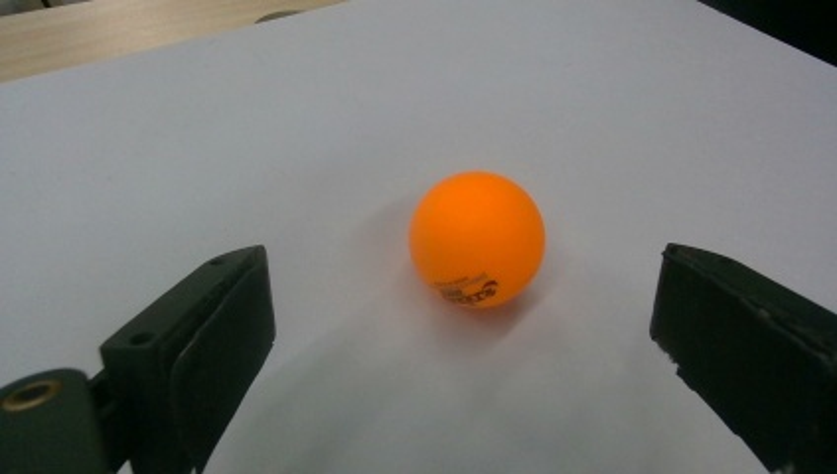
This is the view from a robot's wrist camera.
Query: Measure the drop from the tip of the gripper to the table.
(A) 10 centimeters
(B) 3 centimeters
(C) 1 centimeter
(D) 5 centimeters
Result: B
